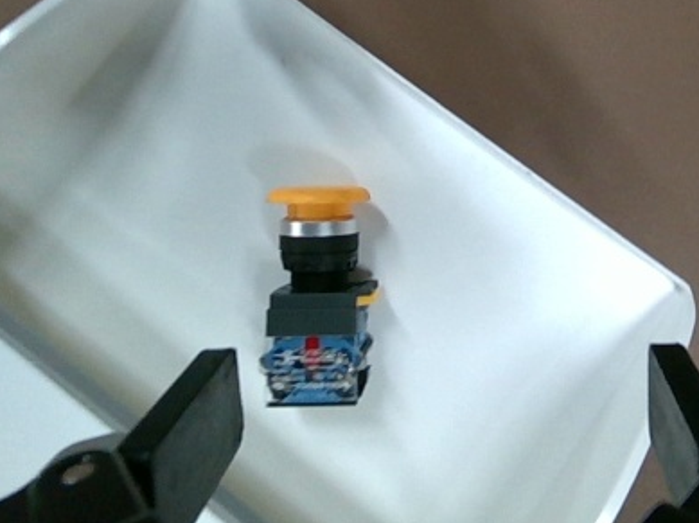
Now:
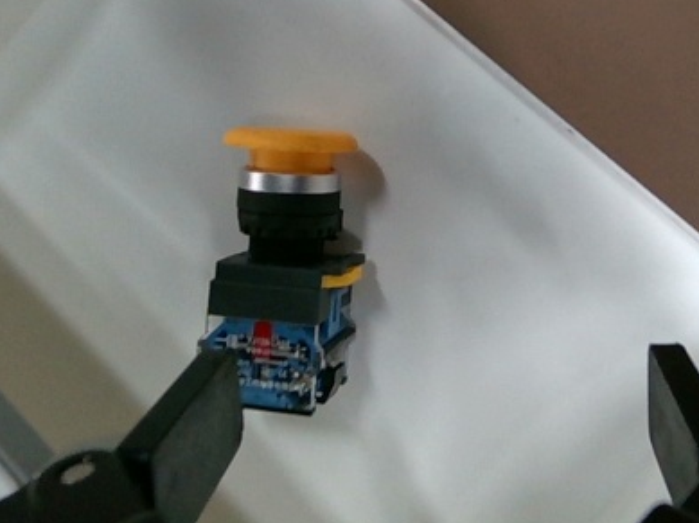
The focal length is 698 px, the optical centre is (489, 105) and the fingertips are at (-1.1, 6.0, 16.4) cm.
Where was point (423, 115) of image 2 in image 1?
[416, 169]
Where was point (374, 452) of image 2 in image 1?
[394, 435]
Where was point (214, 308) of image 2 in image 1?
[271, 330]
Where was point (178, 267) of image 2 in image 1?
[216, 307]
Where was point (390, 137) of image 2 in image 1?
[392, 188]
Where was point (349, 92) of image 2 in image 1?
[355, 155]
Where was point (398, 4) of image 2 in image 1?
[387, 83]
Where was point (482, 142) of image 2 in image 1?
[463, 187]
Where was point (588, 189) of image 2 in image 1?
[544, 216]
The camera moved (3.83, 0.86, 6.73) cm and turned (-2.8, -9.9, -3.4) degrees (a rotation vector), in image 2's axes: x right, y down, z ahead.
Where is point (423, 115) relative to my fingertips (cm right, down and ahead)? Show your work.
Match in image 1: (416, 169)
Lens distortion: small
Corrected for the turn = (416, 169) rotated by (2.8, 9.9, 3.4) degrees = (534, 134)
Disparity in x = 534 - 423 = 111 px
Pixels from centre = 534 - 489 = 45 px
Depth = (focal length · move right - pixels from centre · move ahead) / disparity = (698 · 3.83 - 45 · 6.73) / 111 = (2673.34 - 302.85) / 111 = 2370.49 / 111 = 21.4 cm
Right of the camera = (x - centre x) · depth / focal length = (423 - 489) · 21.4 / 698 = -2.0 cm
Down from the camera = (y - centre y) · depth / focal length = (115 - 105) · 21.4 / 698 = 0.3 cm
Offset = (right, down, depth) - fingertips = (-2.0, 0.3, 21.4) - (-1.1, 6.0, 16.4) = (-0.9, -5.7, 5.0) cm
Between the fingers? no
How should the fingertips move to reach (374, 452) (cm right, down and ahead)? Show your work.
Match in image 1: (394, 435)
Lens distortion: small
Corrected for the turn = (394, 435) rotated by (2.8, 9.9, 3.4) degrees = (498, 388)
Disparity in x = 498 - 374 = 124 px
Pixels from centre = 498 - 489 = 9 px
Depth = (focal length · move right - pixels from centre · move ahead) / disparity = (698 · 3.83 - 9 · 6.73) / 124 = (2673.34 - 60.57) / 124 = 2612.77 / 124 = 21.1 cm
Right of the camera = (x - centre x) · depth / focal length = (374 - 489) · 21.1 / 698 = -3.5 cm
Down from the camera = (y - centre y) · depth / focal length = (452 - 105) · 21.1 / 698 = 10.5 cm
Offset = (right, down, depth) - fingertips = (-3.5, 10.5, 21.1) - (-1.1, 6.0, 16.4) = (-2.4, 4.5, 4.7) cm
Between the fingers? no
